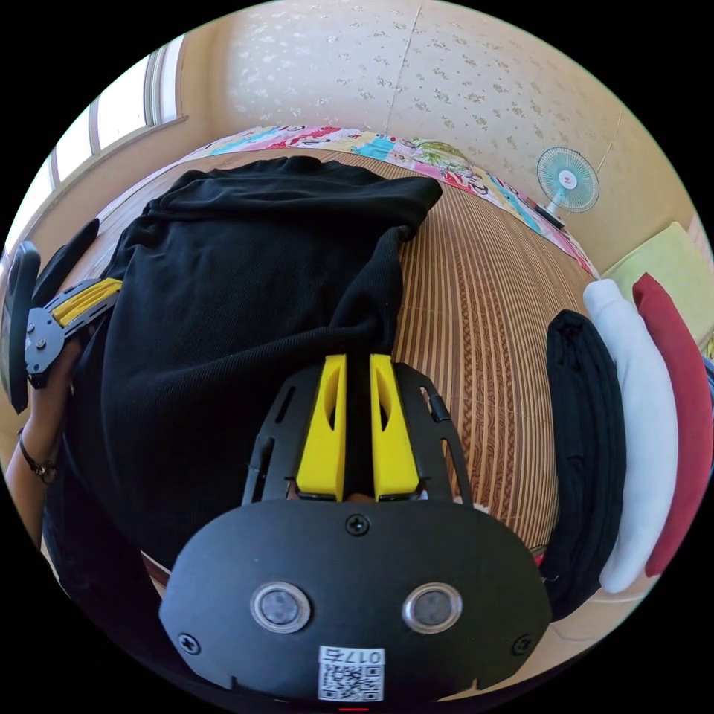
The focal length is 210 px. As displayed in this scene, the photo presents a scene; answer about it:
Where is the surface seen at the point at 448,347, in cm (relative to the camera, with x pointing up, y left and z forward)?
(1.7, -9.1, 20.1)

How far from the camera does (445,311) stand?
223 mm

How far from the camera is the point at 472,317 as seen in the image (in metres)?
0.227

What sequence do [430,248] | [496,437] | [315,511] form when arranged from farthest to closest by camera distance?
[430,248] → [496,437] → [315,511]

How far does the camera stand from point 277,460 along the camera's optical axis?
0.065 meters

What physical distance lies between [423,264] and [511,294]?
159mm

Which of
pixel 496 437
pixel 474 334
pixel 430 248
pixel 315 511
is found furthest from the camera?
pixel 430 248

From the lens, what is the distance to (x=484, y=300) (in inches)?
9.64

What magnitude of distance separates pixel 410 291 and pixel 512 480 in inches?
8.92

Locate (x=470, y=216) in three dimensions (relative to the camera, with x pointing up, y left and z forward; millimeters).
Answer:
(361, -274, 391)

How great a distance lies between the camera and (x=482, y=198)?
522 millimetres

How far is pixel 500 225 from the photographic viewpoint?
16.39 inches

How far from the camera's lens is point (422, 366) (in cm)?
18.7

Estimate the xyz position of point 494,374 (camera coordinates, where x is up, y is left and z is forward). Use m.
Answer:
(-0.011, -0.145, 0.196)

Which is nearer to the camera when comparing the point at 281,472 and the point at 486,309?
the point at 281,472

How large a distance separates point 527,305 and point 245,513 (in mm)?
412

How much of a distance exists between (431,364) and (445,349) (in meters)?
0.027

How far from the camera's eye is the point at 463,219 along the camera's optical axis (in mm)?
369

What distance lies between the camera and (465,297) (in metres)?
0.241

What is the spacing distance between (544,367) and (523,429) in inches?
4.50

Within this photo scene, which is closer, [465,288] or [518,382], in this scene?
[518,382]

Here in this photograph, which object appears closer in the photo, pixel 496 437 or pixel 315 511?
pixel 315 511

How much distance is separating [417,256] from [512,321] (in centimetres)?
16.3
